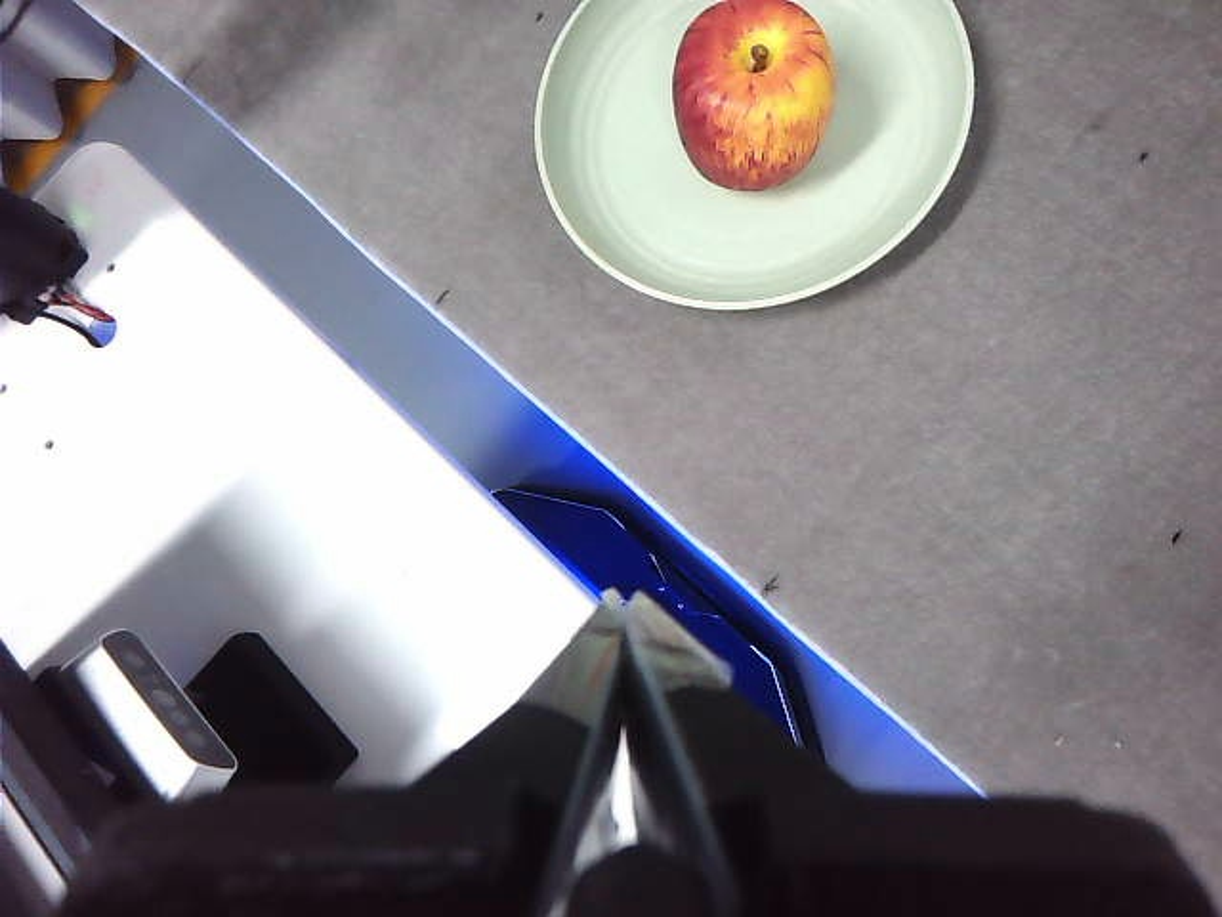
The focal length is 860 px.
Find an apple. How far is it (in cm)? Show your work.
Location: (755, 90)
Opposite edges: (673, 95), (833, 95)
Size in the image = 833 − 673 = 160 px
Physical size ≈ 6.8 cm
Depth = focal length × physical size / size in the image = 860 × 6.8 / 160 = 36.5 cm
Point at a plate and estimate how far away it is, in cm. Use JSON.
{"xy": [631, 190], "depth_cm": 43.1}
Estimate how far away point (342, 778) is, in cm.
41.0
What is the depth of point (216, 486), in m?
0.453
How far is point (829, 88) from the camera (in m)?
0.360
